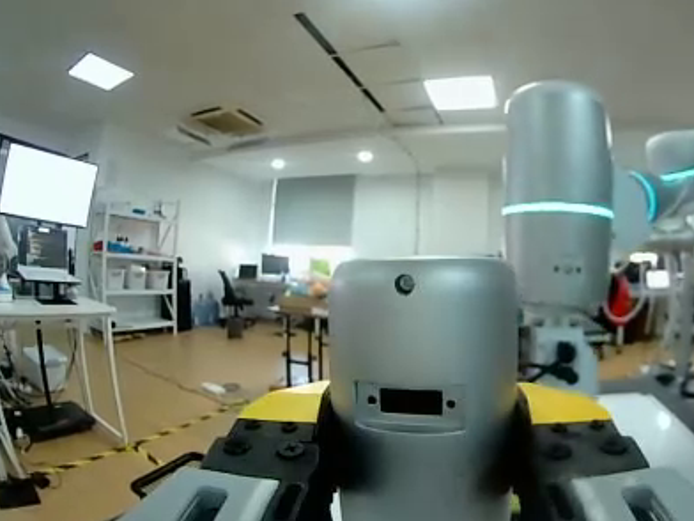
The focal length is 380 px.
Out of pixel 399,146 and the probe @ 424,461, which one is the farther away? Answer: I'd go with pixel 399,146.
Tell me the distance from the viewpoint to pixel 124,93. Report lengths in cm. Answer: Roughly 318.0 cm.
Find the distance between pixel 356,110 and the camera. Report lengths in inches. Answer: The depth is 146.8 in.
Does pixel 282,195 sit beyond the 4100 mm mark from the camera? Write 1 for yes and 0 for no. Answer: 1
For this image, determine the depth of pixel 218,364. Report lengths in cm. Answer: It's roughly 347.2 cm from the lens.
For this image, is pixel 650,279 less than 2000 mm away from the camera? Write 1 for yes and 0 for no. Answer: 0
